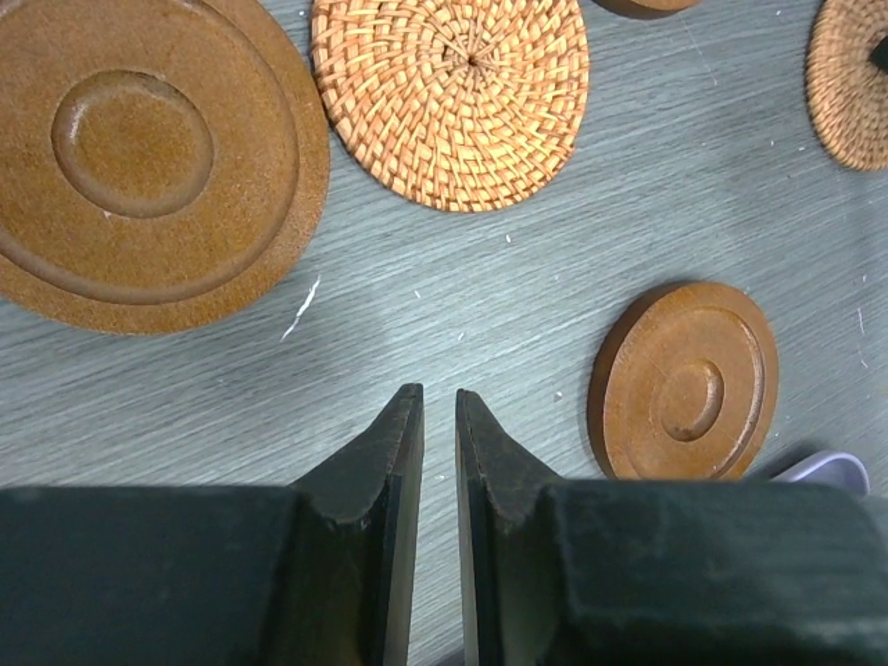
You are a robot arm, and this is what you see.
Looking at the image, is the smaller-looking wooden coaster seen at (683, 391) situated on the gripper's left or right? Tell me briefly. -> Going by the photo, right.
Looking at the image, is the large brown coaster seen at (164, 160) situated on the gripper's left or right? Tell me briefly. -> Going by the photo, left.
Is 7.6 centimeters more than the distance from the fingertips to the woven coaster seen at (454, 97)? Answer yes or no. -> No.
Along the direction of approach, how far does the smaller-looking wooden coaster seen at (683, 391) lie ahead of the tips? Round it. Tell me briefly. -> 6 centimeters ahead.
I'd like the distance from the camera to the large brown coaster seen at (164, 160). Round it. Tell me briefly. -> It's about 16 centimeters away.
